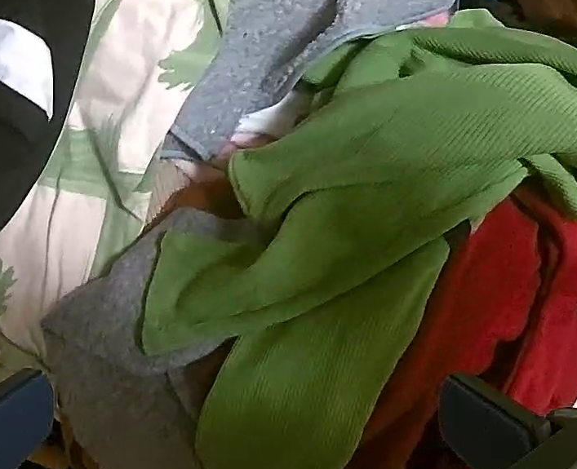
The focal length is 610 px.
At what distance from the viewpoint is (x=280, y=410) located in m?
0.35

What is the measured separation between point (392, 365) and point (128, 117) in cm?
24.5

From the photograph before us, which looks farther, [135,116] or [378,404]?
[135,116]

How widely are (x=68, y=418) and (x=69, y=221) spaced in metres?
0.15

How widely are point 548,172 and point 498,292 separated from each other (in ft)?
0.27

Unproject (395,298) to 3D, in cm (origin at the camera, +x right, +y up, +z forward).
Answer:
(6.1, -3.6, 34.1)

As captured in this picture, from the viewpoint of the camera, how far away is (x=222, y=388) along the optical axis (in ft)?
1.18

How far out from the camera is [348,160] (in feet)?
1.16

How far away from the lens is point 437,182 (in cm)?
33.9

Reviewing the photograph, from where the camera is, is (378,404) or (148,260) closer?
(378,404)

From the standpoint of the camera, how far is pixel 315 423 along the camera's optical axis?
343 mm

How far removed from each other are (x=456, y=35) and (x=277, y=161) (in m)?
0.15

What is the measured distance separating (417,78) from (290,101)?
0.413ft

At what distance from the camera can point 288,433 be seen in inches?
13.66

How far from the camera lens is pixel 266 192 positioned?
380 millimetres

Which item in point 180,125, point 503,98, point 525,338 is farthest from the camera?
point 180,125

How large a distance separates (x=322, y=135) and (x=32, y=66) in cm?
20.6

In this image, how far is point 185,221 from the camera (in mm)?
429

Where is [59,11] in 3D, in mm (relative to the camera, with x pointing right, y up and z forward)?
(-159, 156, 385)

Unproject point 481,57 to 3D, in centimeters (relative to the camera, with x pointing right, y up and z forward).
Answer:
(13.0, 11.7, 38.2)

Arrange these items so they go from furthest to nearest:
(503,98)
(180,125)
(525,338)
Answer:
(180,125) > (525,338) > (503,98)

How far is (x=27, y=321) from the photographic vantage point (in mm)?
440
